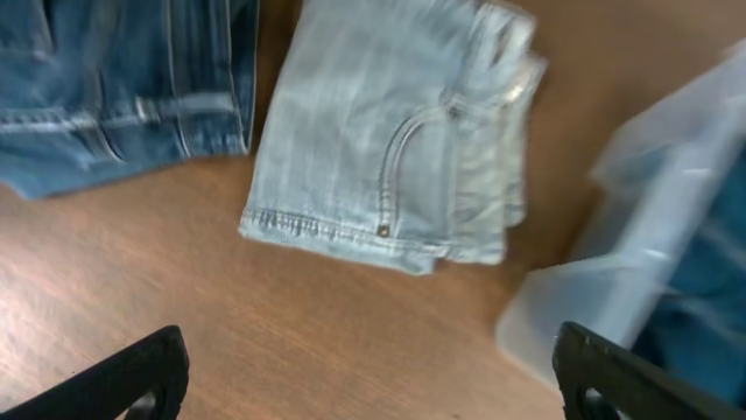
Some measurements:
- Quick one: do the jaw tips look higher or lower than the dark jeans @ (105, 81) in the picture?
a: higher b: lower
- b
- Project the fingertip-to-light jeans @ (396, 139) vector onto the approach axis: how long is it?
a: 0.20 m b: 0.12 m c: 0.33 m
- a
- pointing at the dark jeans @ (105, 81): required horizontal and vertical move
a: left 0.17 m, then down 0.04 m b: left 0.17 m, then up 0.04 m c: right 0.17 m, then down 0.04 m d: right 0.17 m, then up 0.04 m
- b
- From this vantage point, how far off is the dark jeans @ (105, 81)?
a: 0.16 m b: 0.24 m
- b
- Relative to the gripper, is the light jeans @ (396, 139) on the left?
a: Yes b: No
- b
